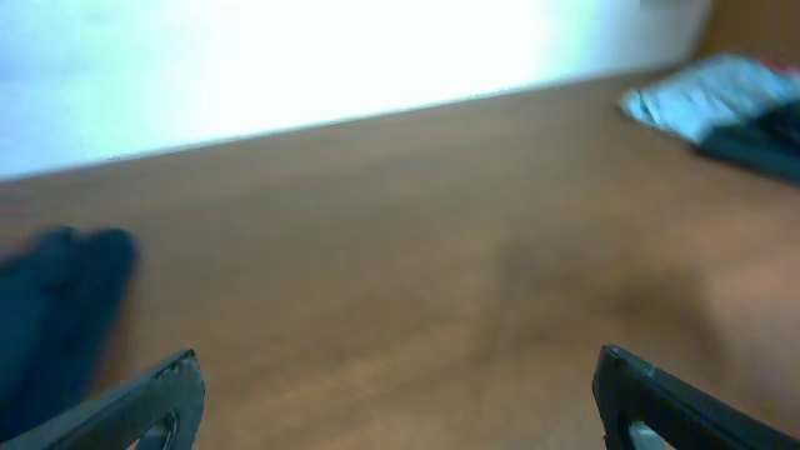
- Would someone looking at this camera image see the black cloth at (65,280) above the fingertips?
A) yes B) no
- A
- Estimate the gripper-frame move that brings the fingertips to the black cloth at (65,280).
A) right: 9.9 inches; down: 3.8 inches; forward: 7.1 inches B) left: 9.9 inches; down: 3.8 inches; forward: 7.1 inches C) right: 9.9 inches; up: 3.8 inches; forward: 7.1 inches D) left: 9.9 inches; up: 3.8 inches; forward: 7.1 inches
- B
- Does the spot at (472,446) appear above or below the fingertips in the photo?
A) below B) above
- A
